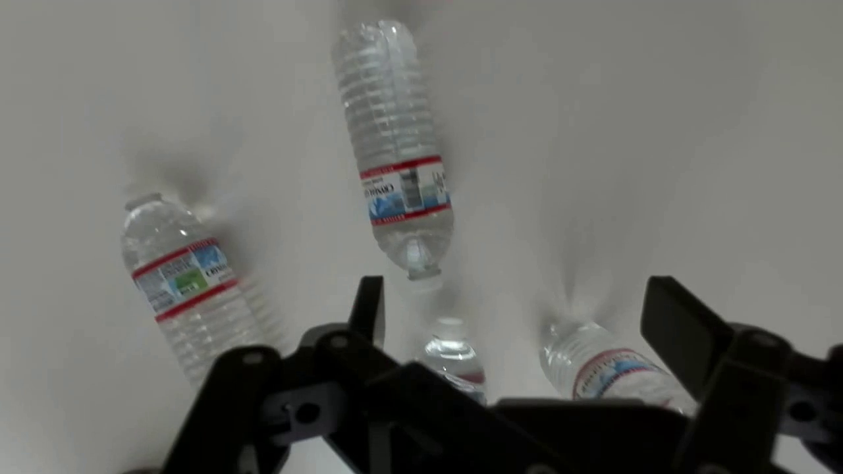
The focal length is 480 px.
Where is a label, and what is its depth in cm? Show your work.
Location: (405, 191)
Endpoints: (366, 199), (444, 182)
Size in the image = √((444 − 366)² + (199 − 182)²) = 80 px
Actual size ≈ 5.9 cm
Depth = focal length × actual size / size in the image = 480 × 5.9 / 80 = 35.4 cm
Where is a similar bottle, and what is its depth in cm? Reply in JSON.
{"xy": [595, 369], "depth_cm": 30.3}
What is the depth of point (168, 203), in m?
0.392
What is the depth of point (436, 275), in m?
0.380
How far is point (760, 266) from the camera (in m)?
0.414
